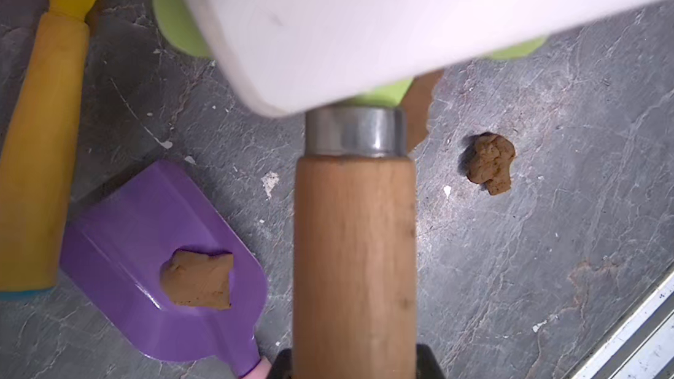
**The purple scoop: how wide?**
6.5 centimetres

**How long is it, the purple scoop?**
9.9 centimetres

